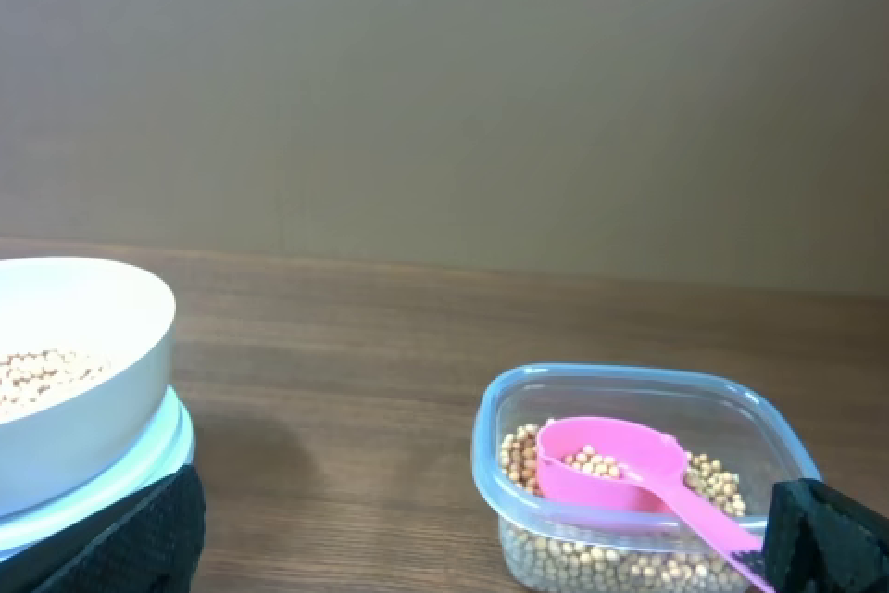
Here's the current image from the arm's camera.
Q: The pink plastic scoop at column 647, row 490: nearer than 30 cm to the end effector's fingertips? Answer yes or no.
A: Yes.
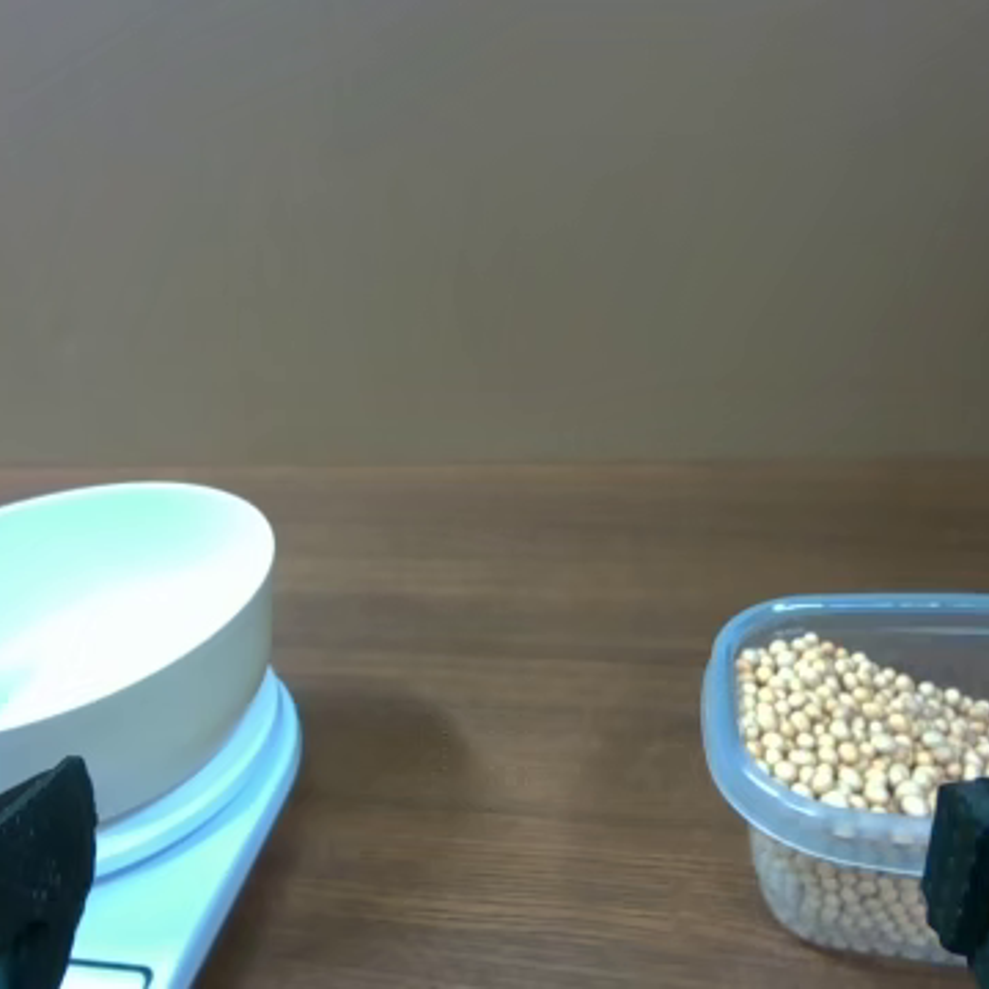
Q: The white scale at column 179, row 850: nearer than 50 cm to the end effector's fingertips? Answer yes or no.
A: Yes.
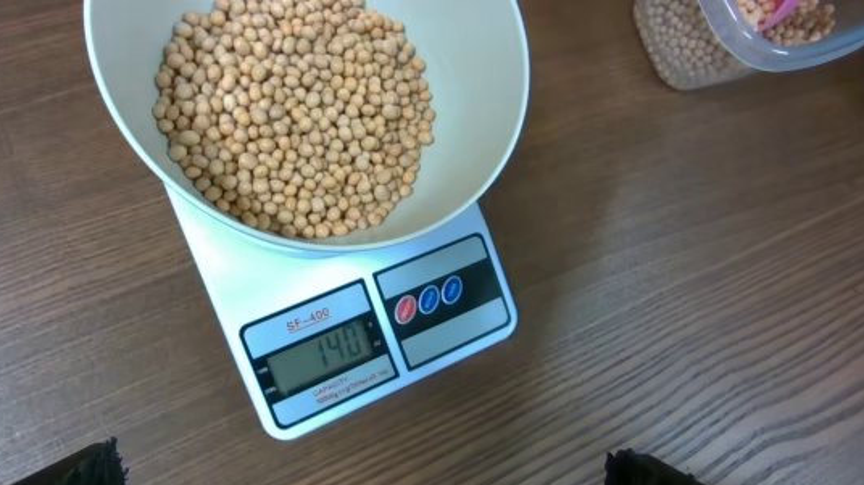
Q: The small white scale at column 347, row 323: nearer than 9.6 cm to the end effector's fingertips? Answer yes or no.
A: No.
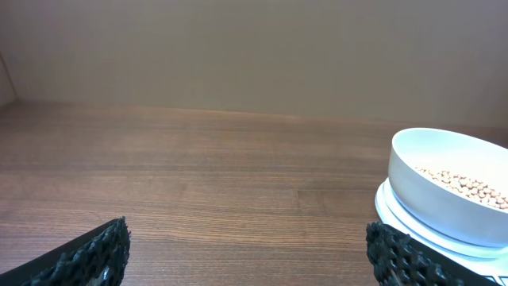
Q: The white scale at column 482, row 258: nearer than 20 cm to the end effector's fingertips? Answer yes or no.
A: No.
